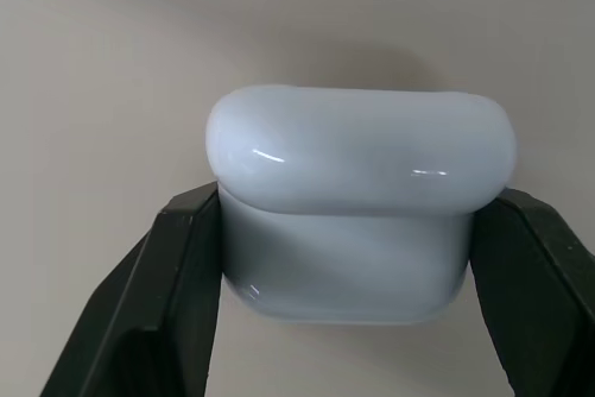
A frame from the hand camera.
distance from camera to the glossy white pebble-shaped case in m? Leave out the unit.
0.074
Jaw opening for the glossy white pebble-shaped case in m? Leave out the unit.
0.045
